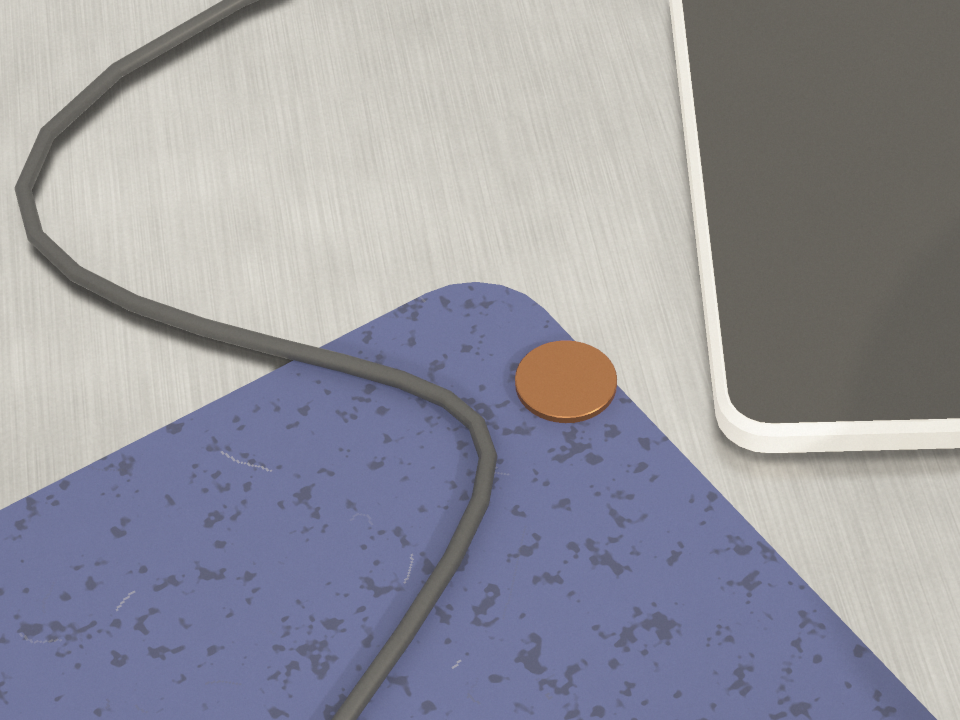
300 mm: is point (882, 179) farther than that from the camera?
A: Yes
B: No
A
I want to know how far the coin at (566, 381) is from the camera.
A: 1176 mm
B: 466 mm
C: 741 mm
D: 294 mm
B
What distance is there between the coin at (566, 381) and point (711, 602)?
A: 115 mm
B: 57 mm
B
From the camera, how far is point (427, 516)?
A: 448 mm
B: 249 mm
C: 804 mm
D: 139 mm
A
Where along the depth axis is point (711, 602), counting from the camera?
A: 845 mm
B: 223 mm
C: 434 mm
C
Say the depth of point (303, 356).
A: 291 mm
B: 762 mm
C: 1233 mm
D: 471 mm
D
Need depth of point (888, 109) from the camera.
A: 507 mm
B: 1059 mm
A
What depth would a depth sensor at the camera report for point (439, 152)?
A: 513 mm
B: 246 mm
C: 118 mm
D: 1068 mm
A
